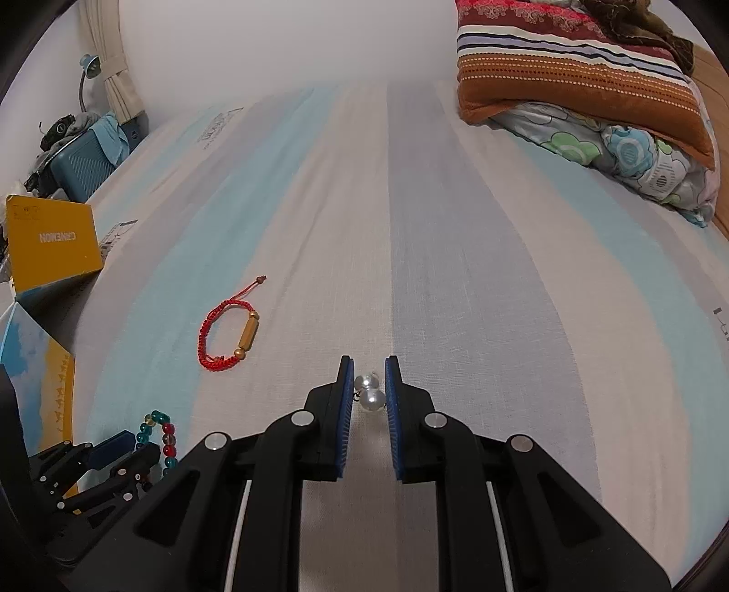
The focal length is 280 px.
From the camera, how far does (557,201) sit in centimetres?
34.0

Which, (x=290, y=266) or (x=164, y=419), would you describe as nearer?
(x=164, y=419)

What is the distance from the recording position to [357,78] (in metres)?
0.774

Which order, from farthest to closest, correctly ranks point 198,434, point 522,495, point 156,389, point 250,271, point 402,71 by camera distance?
point 402,71 → point 250,271 → point 156,389 → point 198,434 → point 522,495

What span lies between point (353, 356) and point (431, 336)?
0.059 m

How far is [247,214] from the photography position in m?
0.339

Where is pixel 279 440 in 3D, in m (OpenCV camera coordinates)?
(-0.025, 0.038, 0.065)

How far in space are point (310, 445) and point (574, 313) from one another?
0.249 meters

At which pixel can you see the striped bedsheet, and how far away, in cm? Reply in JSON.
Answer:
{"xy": [410, 227], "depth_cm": 29.7}

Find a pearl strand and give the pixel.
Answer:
[372,396]

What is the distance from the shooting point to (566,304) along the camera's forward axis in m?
0.218

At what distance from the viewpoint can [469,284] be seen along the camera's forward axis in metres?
0.239

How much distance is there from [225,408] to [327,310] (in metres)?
0.113

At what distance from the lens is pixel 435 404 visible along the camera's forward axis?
0.173m

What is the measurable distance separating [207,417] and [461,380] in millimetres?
187

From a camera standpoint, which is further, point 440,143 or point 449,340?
point 440,143

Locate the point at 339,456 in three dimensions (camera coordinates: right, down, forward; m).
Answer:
(-0.009, 0.042, 0.065)

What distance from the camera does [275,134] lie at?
552 mm

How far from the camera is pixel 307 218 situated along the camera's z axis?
0.322m
